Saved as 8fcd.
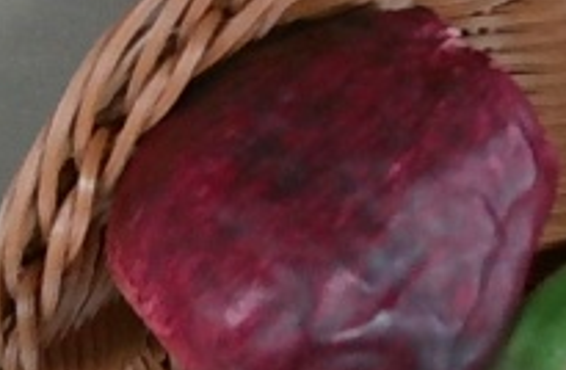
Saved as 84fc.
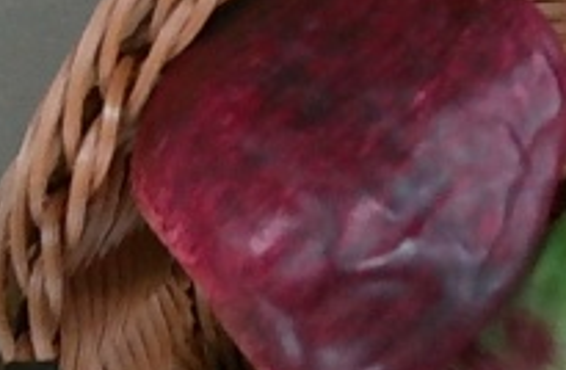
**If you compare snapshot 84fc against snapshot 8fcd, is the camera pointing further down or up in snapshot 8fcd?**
up

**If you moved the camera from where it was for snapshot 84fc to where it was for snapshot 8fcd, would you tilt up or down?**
up

